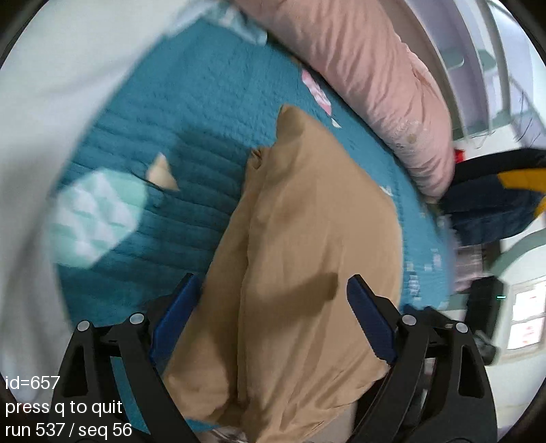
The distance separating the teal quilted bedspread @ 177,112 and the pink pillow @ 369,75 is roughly 35.0 cm.
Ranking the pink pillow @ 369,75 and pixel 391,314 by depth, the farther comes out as the pink pillow @ 369,75.
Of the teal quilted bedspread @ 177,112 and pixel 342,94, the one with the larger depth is pixel 342,94.
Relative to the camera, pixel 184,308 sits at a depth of 8.6 cm.
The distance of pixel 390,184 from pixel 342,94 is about 25.6 cm.
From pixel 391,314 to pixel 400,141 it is 52.4 cm.
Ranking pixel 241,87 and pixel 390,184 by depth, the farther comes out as pixel 390,184.
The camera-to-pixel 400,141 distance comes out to 44.4 cm.
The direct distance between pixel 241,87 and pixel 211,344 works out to 26.5 cm.
